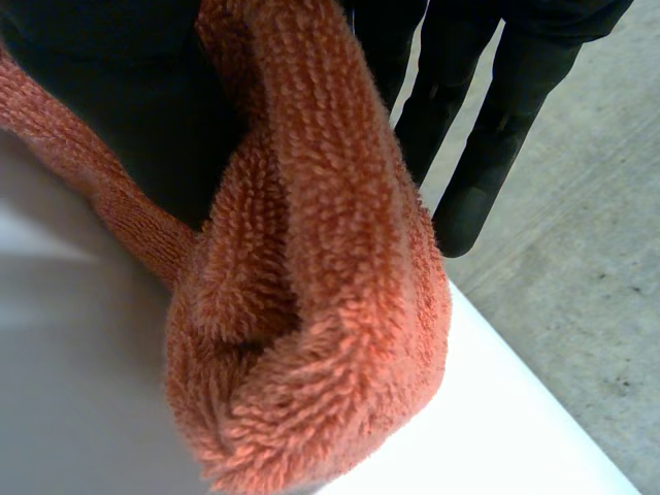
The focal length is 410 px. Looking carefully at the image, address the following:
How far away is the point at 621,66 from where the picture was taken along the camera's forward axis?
546mm

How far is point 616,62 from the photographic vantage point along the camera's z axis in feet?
1.803

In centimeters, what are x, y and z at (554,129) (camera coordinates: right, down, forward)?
(32.7, -16.5, 57.9)

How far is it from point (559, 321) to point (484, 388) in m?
0.298

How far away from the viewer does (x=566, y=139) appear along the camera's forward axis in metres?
0.569

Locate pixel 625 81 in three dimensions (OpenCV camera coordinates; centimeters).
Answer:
(40.2, -21.8, 54.1)

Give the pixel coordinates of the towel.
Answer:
(330, 310)

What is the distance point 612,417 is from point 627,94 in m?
0.421

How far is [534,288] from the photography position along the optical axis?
1.859 feet

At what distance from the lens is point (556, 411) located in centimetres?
46.9

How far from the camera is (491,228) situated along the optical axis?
60.7 centimetres

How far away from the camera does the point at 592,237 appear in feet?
1.767

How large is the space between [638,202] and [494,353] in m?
0.285

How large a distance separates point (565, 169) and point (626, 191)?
3.06 inches

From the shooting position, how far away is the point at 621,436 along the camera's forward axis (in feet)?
1.631
